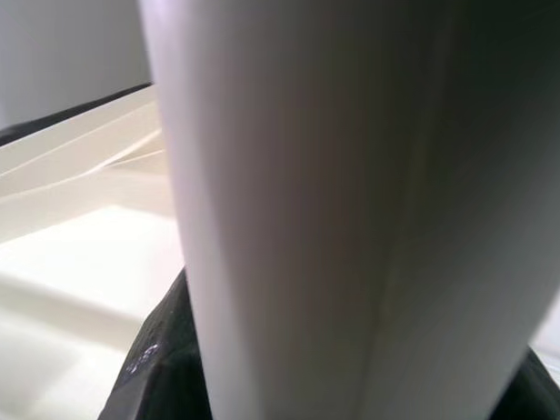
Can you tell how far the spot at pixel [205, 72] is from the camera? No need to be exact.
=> 0.04 m
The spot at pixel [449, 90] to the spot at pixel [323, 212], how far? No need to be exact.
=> 0.02 m
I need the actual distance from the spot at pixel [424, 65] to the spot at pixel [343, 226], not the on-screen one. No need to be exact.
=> 0.02 m
